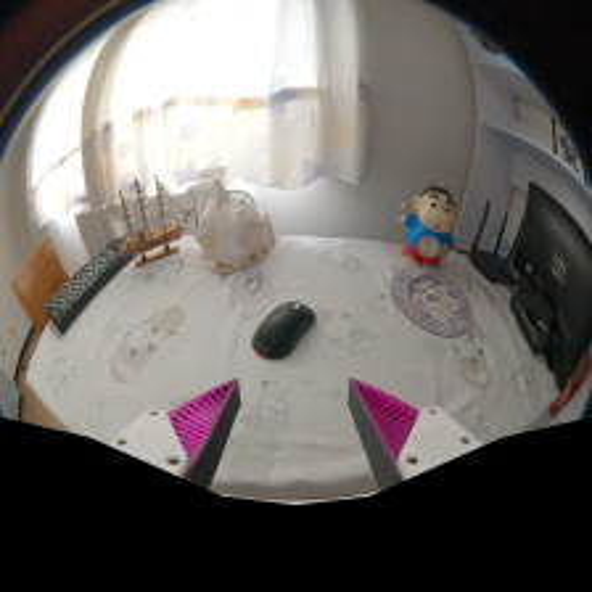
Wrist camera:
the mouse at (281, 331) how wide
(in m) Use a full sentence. Side to side, the width of the mouse at (281, 331) is about 0.061 m.
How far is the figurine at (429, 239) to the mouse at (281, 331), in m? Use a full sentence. The straight-line distance between the figurine at (429, 239) and the mouse at (281, 331) is 0.439 m.
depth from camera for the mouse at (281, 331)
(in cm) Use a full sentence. Looking through the camera, the mouse at (281, 331) is about 36.2 cm away.
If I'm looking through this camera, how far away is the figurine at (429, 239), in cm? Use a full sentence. The camera is separated from the figurine at (429, 239) by 50.8 cm.
